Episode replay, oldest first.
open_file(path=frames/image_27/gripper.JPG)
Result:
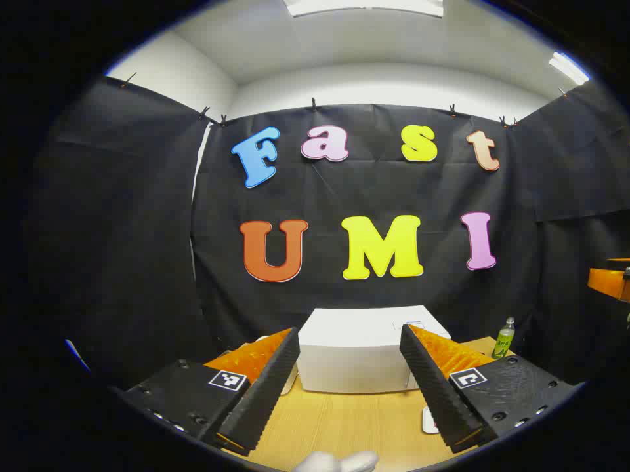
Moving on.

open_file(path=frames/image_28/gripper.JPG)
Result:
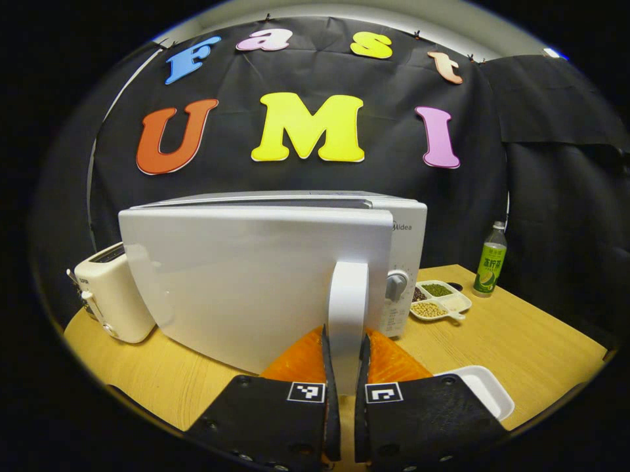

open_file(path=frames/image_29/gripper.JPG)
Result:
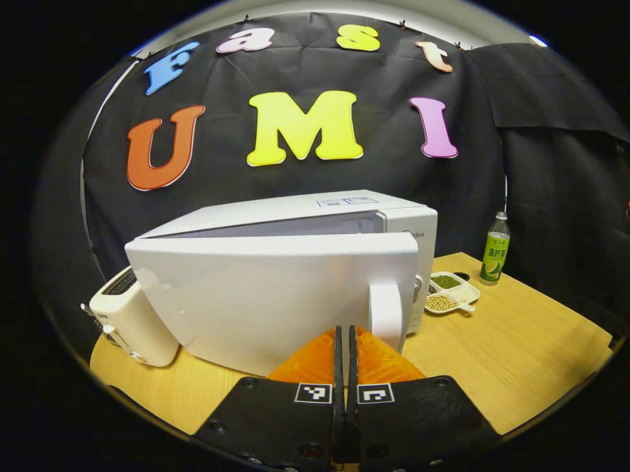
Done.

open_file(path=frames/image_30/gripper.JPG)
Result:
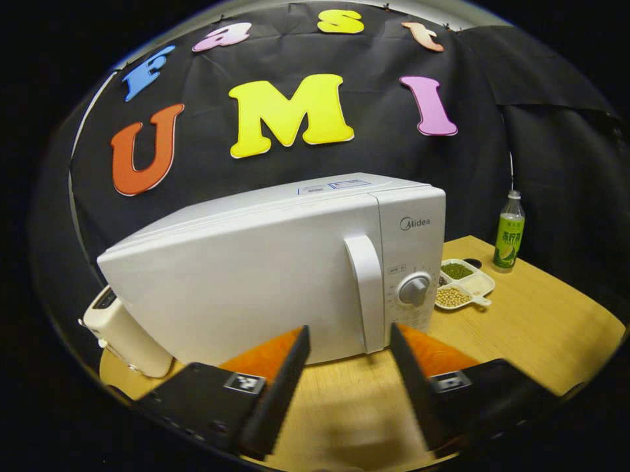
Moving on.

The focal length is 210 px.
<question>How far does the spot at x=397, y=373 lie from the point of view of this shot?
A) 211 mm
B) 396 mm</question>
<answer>A) 211 mm</answer>
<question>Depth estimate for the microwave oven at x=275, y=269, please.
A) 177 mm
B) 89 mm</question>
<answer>A) 177 mm</answer>
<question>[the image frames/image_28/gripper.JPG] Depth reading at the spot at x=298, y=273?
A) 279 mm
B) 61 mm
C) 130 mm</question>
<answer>C) 130 mm</answer>
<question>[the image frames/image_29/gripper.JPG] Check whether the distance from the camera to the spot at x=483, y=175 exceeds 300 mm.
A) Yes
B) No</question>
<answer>A) Yes</answer>
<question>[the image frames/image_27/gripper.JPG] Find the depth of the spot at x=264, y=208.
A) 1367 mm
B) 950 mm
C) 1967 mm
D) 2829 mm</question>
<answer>B) 950 mm</answer>
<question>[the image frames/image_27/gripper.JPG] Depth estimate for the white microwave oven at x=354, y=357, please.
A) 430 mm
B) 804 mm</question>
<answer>A) 430 mm</answer>
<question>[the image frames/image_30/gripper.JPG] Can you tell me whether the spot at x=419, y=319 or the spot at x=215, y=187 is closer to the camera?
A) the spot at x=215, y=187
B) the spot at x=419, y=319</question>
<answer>B) the spot at x=419, y=319</answer>
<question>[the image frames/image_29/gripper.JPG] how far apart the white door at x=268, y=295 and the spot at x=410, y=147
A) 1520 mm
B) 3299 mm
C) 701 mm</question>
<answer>C) 701 mm</answer>
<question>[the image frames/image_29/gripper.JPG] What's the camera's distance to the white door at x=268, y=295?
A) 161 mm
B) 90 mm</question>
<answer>A) 161 mm</answer>
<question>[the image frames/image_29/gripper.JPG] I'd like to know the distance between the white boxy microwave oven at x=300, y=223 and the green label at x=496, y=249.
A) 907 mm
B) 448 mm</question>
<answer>B) 448 mm</answer>
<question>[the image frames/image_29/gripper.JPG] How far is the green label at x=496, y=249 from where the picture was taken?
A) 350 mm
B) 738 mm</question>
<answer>A) 350 mm</answer>
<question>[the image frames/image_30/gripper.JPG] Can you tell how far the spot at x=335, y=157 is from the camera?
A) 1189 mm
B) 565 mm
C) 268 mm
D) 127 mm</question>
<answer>B) 565 mm</answer>
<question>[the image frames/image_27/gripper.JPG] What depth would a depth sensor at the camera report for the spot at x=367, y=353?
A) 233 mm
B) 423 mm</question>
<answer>B) 423 mm</answer>
